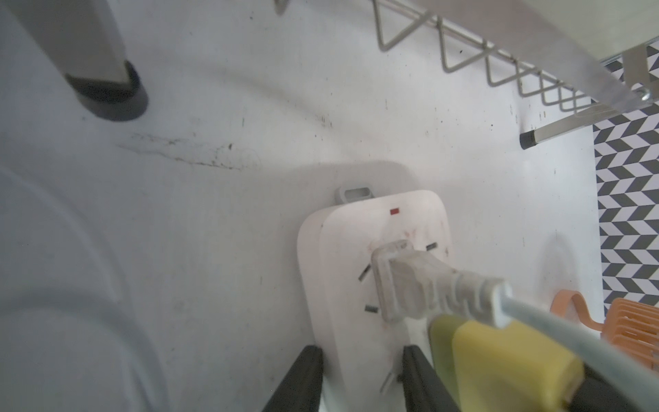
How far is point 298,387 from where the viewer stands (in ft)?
0.220

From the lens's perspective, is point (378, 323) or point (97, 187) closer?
point (97, 187)

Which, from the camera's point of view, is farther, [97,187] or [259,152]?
[259,152]

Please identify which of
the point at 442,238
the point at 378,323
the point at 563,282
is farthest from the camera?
the point at 563,282

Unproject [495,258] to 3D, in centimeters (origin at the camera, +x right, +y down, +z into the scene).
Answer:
(14.0, 3.8, 20.8)

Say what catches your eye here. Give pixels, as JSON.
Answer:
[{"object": "white flat plug", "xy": [409, 285]}]

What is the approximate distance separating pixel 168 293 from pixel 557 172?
0.442m

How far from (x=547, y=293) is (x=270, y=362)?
0.326 m

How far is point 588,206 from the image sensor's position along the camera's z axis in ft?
1.398

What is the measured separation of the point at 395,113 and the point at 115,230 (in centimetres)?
14.8

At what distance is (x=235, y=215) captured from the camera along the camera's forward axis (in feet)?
0.314

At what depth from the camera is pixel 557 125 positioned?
0.765 ft

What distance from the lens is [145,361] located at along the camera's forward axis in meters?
0.078

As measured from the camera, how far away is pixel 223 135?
0.310 ft

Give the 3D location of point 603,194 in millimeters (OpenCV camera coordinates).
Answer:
(537, -36, 469)

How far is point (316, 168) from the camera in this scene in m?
0.116

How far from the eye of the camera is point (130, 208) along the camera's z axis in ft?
0.258

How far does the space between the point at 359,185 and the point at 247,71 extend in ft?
0.238
